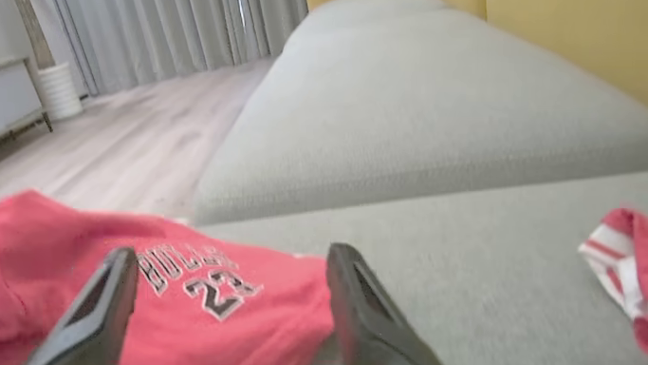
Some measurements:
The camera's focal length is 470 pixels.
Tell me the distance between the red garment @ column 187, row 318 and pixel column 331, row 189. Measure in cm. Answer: 36.2
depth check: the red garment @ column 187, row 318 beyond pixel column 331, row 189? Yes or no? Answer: No.
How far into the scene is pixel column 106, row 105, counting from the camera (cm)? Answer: 319.2
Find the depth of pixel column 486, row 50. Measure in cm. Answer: 85.0
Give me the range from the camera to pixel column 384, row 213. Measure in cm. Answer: 38.5
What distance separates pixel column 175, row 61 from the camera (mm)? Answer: 3626
